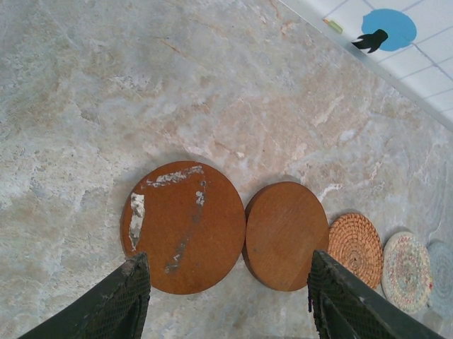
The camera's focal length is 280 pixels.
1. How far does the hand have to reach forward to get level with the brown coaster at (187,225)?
about 113 mm
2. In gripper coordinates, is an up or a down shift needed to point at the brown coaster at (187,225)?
down
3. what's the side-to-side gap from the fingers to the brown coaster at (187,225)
left 34 mm
